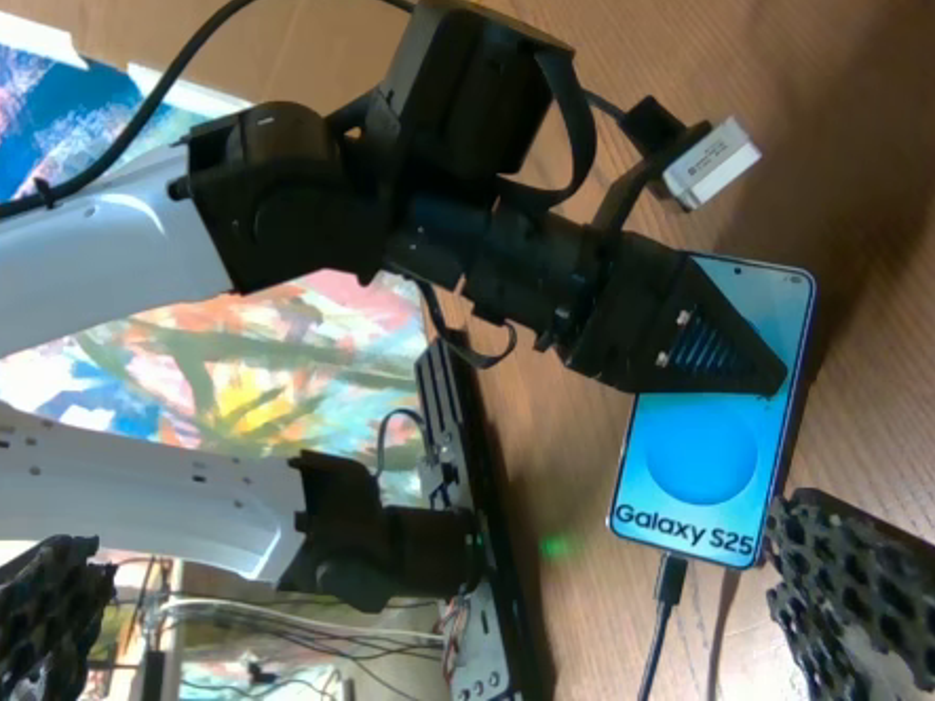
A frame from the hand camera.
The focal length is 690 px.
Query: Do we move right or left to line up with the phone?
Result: right
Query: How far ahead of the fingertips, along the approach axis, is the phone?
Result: approx. 203 mm
